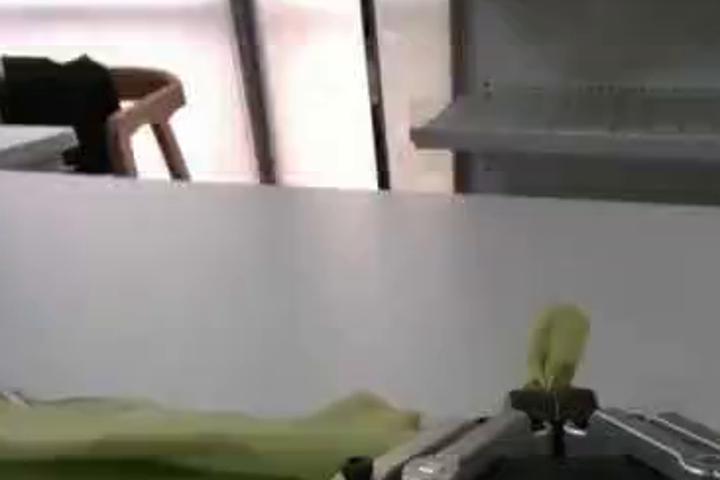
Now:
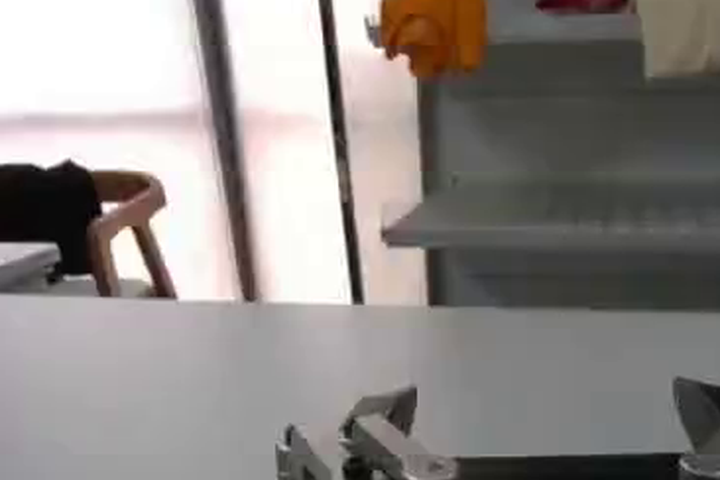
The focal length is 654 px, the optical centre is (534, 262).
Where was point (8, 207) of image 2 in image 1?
[25, 100]
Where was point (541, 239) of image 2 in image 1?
[579, 144]
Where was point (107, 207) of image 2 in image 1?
[126, 104]
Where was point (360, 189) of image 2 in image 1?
[390, 92]
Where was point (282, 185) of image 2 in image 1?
[305, 88]
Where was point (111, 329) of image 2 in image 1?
[126, 210]
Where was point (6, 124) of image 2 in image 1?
[21, 15]
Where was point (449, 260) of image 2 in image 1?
[479, 165]
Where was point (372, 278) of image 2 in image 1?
[400, 178]
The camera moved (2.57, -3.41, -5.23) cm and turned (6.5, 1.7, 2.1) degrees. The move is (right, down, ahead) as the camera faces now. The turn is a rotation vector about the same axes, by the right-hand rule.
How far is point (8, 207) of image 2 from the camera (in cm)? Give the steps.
In image 1: (25, 100)
Lens distortion: too large to triangulate
Depth by eye ≈ 169.2 cm
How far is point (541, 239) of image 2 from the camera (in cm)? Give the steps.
In image 1: (579, 144)
Lens distortion: small
With the camera's turn undone = (579, 144) rotated by (-6.5, -1.7, -2.1) degrees = (556, 218)
Parallax in y = 218 - 239 = -21 px
Pixels from centre = 218 - 262 = -44 px
Depth = (focal length × move down - pixels from centre × move ahead) / parallax = (654 × (-3.41) - (-44) × (-5.23)) / (-21) = (-2230.14 - 230.12) / (-21) = -2460.26 / (-21) = 117.2 cm
